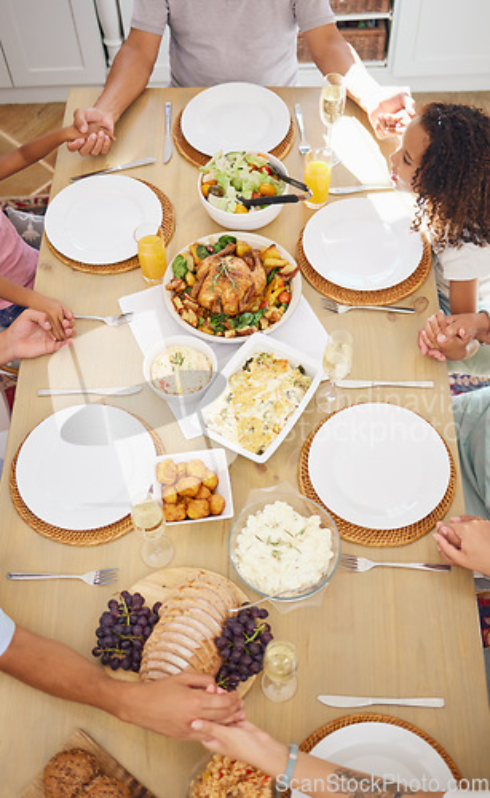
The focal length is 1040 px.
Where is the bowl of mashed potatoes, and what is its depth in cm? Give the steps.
Pixel: (284, 545)
Opposite edges: (251, 497), (316, 591)
Span in the image = √((316 − 251)² + (591 − 497)²) = 114 px
True span ≈ 21.5 cm
Distance = focal length × true span / span in the image = 1040 × 21.5 / 114 = 196.1 cm
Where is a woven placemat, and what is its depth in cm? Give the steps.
Pixel: (377, 720)
Opposite edges: (316, 730), (450, 757)
Span in the image = √((450 − 316)² + (757 − 730)²) = 137 px
True span ≈ 24.3 cm
Distance = focal length × true span / span in the image = 1040 × 24.3 / 137 = 184.5 cm
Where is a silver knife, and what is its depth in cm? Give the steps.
Pixel: (377, 701)
Opposite edges: (318, 699), (442, 703)
Span in the image = √((442 − 318)² + (703 − 699)²) = 124 px
True span ≈ 22.4 cm
Distance = focal length × true span / span in the image = 1040 × 22.4 / 124 = 187.9 cm
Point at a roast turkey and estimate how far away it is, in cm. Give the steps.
Pixel: (189, 628)
Opposite edges: (152, 680), (221, 576)
Span in the image = √((221 − 152)² + (680 − 576)²) = 125 px
True span ≈ 22.4 cm
Distance = focal length × true span / span in the image = 1040 × 22.4 / 125 = 186.4 cm
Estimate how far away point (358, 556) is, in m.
2.02
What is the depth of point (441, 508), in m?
2.05
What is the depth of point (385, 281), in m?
2.38
